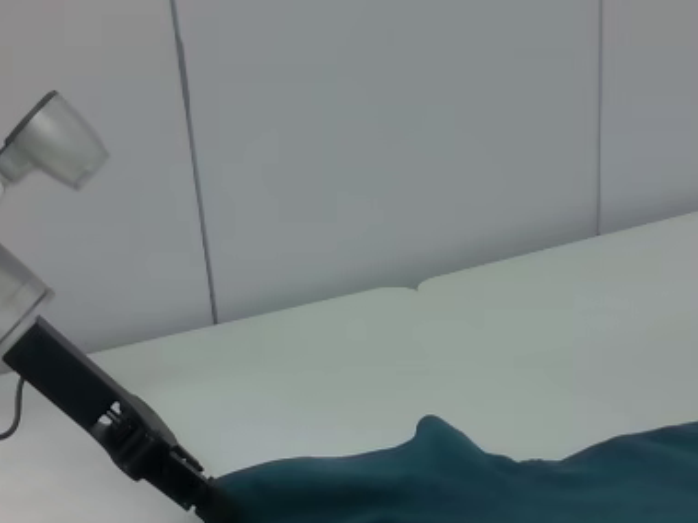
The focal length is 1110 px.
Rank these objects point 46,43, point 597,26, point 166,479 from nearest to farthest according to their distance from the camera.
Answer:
point 166,479
point 46,43
point 597,26

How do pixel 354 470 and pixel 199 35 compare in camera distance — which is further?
pixel 199 35

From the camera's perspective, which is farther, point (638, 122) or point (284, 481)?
point (638, 122)

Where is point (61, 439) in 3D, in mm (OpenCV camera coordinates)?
(-185, 115, 716)

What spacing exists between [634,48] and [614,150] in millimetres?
88

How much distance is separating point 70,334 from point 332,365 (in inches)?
8.07

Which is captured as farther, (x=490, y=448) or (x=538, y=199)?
(x=538, y=199)

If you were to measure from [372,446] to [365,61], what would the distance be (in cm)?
32.5

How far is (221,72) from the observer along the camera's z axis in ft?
2.67

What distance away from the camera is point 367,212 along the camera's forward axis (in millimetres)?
907

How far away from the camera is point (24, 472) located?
2.215 ft

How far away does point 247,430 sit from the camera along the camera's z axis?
2.309ft

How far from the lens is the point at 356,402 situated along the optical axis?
0.73 metres

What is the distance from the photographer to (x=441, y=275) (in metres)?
0.96

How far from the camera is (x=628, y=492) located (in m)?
0.59

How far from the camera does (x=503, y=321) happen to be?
840mm

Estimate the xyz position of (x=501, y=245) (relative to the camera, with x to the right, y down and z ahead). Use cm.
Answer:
(13.4, -1.4, 97.6)

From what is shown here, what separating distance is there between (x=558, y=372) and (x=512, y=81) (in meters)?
0.28

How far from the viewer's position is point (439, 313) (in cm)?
86.5

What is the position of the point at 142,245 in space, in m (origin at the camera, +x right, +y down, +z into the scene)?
(-0.155, -0.012, 0.837)

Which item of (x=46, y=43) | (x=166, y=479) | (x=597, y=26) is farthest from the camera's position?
(x=597, y=26)

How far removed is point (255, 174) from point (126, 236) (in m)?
0.11

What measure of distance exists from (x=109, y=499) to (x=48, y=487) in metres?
0.04
